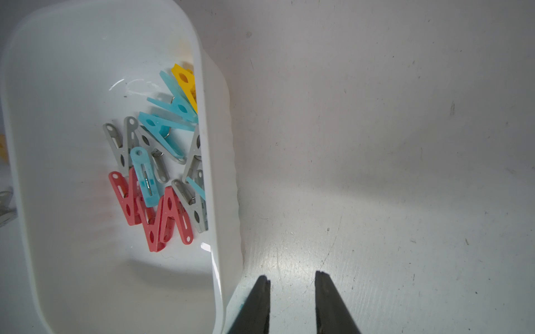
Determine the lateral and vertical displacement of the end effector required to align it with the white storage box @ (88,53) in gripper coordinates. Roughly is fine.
left 164mm, up 100mm

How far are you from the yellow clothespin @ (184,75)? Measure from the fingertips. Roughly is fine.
~172mm

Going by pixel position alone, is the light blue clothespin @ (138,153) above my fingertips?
yes

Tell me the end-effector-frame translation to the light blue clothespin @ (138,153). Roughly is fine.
left 132mm, up 22mm, forward 102mm

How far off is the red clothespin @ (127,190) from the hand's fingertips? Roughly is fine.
~181mm

